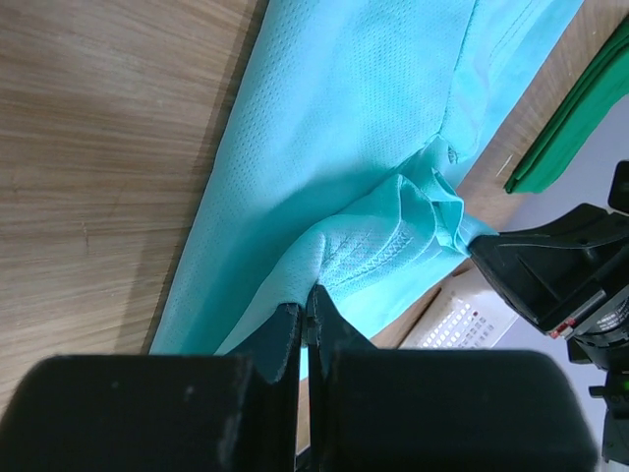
Question: what depth is pixel (271, 91) at
(in cm)
Answer: 11.5 cm

Question: what depth is pixel (413, 118) at
(in cm)
Answer: 17.8 cm

Question: what depth is pixel (342, 83) at
(in cm)
Answer: 13.7 cm

Question: what depth is pixel (262, 169) at
(in cm)
Answer: 13.2 cm

Question: what depth is pixel (481, 190) at
(in cm)
Answer: 40.1 cm

Question: what depth is pixel (349, 383) at
(in cm)
Answer: 3.3 cm

Question: How far from the camera would you say pixel (594, 354) is, in cm?
Answer: 32.3 cm

Question: I need the actual distance from pixel (481, 190) to pixel (262, 169), not the on-screen one. (in cm)
Answer: 33.2 cm

